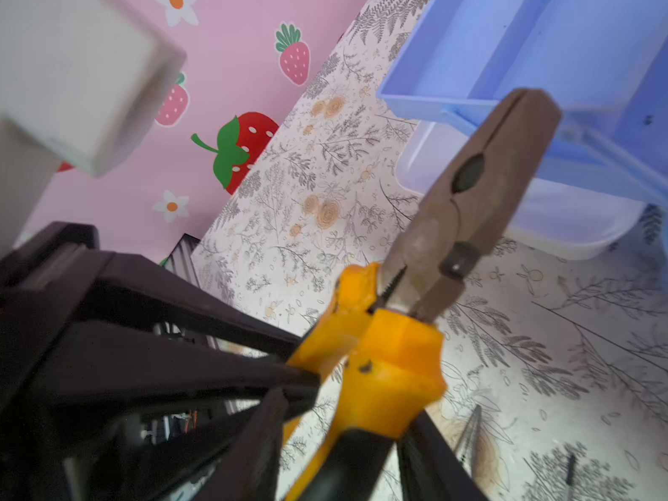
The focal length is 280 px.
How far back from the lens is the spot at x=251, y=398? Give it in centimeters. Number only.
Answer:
9.6
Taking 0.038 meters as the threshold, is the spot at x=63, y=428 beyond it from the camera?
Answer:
yes
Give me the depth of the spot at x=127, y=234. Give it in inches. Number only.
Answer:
21.7
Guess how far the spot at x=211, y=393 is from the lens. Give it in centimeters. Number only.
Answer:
8.9
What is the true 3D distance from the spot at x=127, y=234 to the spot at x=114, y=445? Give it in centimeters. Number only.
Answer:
57.3
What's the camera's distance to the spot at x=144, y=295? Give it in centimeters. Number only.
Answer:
9.4
